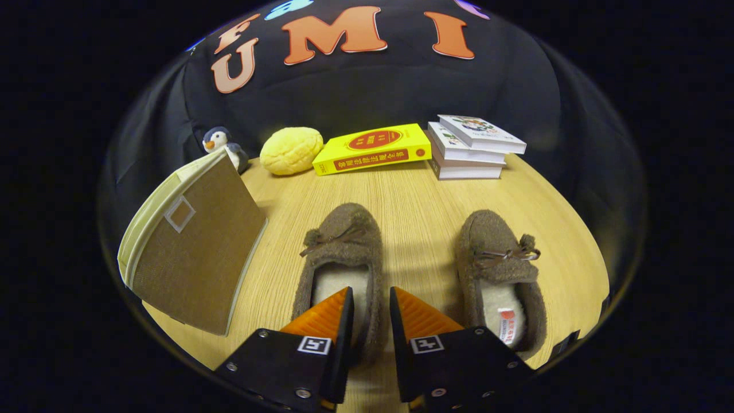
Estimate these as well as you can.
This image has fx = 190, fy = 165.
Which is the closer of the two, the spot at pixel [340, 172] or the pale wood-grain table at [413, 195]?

The pale wood-grain table at [413, 195]

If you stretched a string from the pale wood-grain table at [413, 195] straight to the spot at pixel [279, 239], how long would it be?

250 mm

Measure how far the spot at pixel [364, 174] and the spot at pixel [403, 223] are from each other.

191 mm

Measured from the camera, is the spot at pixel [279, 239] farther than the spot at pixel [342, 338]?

Yep

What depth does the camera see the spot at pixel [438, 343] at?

61 mm

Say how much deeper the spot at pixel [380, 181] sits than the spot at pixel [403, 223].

101 mm

